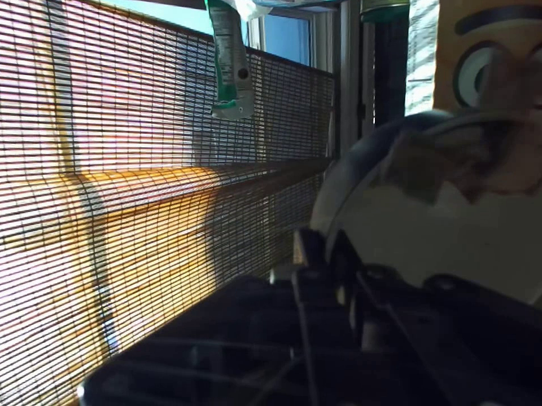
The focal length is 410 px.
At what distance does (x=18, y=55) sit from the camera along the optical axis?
43.12 inches

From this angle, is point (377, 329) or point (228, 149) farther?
point (228, 149)

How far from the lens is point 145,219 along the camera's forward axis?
55.37 inches

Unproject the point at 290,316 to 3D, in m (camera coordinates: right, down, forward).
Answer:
(0.006, 0.033, 0.120)

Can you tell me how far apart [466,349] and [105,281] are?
1368 mm

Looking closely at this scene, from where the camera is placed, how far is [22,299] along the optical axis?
1.124m

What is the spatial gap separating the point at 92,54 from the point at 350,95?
126.4 centimetres

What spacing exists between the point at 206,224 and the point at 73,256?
0.527 meters

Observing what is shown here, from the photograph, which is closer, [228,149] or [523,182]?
[523,182]

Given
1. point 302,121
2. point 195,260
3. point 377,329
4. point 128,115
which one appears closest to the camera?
point 377,329

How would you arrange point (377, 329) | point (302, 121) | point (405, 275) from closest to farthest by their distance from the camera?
1. point (377, 329)
2. point (405, 275)
3. point (302, 121)

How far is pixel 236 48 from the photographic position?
684mm

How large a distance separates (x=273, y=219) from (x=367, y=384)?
1847 mm

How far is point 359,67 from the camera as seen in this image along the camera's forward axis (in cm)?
201.6

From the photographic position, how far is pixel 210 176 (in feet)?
5.278

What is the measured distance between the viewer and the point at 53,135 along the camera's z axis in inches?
46.64

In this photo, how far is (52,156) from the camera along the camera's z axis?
46.75 inches

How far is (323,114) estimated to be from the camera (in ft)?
7.080

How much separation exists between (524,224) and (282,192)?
1.753 metres

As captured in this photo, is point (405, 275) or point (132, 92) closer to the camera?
point (405, 275)

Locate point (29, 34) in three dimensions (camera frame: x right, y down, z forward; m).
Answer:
(-0.667, -0.466, 1.113)

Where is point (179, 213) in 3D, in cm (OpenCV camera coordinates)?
(-34.0, 4.1, 151.2)

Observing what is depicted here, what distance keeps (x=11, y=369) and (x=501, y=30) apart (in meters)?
1.317
